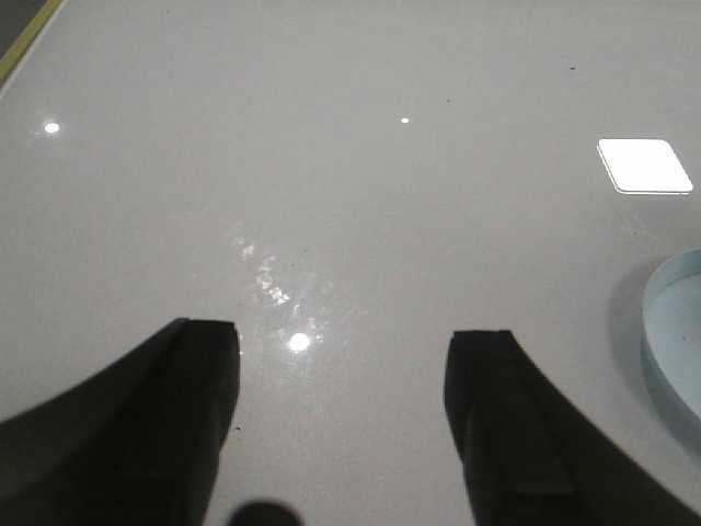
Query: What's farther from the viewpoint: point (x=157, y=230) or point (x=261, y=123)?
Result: point (x=261, y=123)
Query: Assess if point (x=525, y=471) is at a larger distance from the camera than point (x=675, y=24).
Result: No.
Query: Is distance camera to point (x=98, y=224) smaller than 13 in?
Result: No.
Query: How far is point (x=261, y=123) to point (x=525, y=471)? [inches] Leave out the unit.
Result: 19.8
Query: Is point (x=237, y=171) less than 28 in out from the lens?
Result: Yes.
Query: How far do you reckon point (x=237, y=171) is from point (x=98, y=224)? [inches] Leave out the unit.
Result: 4.9
